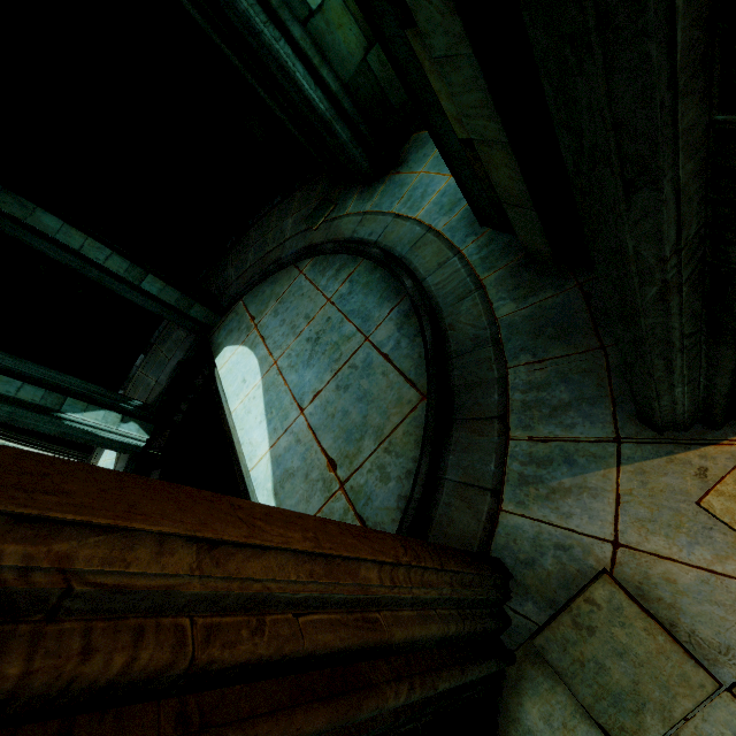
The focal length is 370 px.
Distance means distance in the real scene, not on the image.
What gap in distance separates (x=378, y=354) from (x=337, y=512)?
228 cm

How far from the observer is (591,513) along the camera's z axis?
3.07 m

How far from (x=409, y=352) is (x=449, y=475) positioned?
186 centimetres

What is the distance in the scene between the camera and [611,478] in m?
3.10

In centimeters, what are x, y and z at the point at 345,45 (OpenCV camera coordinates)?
(-40, -573, 654)

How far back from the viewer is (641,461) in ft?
9.93

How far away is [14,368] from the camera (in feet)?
24.7

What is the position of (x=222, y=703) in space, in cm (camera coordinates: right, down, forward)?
(-48, 111, 122)

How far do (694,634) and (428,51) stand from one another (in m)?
4.89

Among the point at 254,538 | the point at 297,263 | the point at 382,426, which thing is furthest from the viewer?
the point at 297,263

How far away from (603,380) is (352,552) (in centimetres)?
300

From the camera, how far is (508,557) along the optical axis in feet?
10.8

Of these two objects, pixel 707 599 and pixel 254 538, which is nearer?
pixel 254 538

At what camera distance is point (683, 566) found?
2621 mm

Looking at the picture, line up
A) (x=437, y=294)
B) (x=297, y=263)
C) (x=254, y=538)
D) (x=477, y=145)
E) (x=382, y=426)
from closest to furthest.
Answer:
1. (x=254, y=538)
2. (x=477, y=145)
3. (x=382, y=426)
4. (x=437, y=294)
5. (x=297, y=263)

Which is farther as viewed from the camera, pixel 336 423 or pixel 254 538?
pixel 336 423

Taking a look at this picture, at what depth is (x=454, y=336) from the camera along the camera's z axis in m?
4.75

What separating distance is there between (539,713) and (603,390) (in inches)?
103

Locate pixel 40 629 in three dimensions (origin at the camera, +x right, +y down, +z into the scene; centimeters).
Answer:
(-80, 64, 90)

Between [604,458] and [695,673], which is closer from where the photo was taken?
[695,673]

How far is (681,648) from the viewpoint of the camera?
2.41 meters

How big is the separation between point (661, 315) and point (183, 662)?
2364 millimetres

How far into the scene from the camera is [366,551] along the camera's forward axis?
5.81 ft
